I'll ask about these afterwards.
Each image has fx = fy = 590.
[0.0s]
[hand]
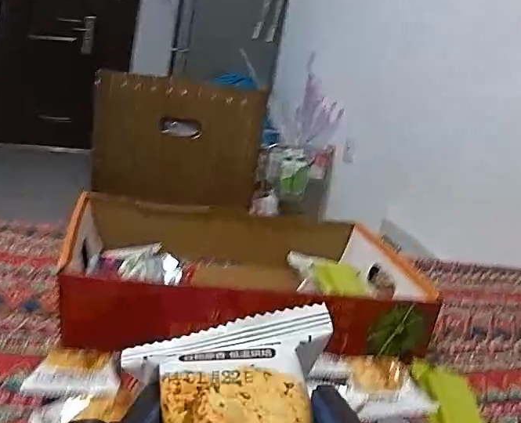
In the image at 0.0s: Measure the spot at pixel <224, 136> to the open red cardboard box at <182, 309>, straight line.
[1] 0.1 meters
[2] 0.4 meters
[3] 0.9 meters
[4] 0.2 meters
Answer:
[3]
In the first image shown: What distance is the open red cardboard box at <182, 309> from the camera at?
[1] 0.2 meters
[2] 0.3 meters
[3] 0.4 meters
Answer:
[3]
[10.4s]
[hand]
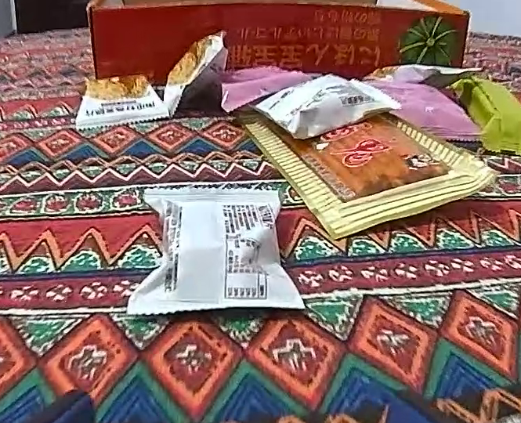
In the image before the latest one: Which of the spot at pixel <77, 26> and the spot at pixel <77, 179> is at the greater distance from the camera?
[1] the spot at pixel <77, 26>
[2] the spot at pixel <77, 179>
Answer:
[1]
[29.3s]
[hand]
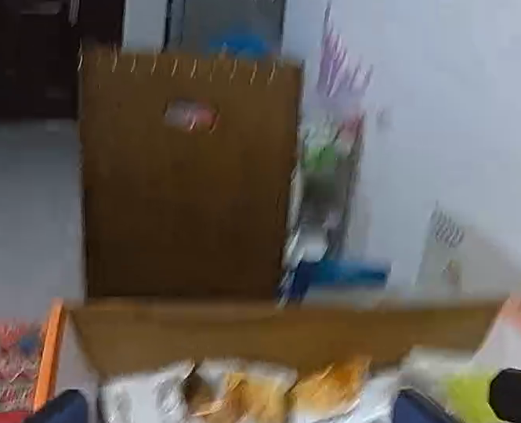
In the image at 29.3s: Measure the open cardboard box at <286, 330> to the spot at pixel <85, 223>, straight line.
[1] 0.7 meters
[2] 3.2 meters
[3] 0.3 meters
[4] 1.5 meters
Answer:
[1]
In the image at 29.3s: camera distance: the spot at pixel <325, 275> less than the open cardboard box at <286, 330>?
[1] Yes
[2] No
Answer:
[2]
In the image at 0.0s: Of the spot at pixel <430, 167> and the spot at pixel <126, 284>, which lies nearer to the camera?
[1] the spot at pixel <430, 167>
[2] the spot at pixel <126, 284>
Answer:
[2]
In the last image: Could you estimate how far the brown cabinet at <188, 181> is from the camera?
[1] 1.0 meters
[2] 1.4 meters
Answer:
[1]
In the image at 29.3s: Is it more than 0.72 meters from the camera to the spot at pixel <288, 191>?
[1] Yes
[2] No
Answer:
[1]
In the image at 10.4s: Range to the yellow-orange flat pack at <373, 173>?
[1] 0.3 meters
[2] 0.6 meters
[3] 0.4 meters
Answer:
[1]
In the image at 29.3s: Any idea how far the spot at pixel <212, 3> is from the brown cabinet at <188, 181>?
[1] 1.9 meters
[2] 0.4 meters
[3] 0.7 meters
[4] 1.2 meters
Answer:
[1]
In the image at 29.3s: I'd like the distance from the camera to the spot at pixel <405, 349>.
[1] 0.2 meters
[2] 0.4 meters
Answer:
[2]
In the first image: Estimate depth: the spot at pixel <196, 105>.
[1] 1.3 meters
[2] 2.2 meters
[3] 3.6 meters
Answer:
[1]
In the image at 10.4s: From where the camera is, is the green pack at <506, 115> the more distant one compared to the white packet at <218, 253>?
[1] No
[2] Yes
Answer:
[2]
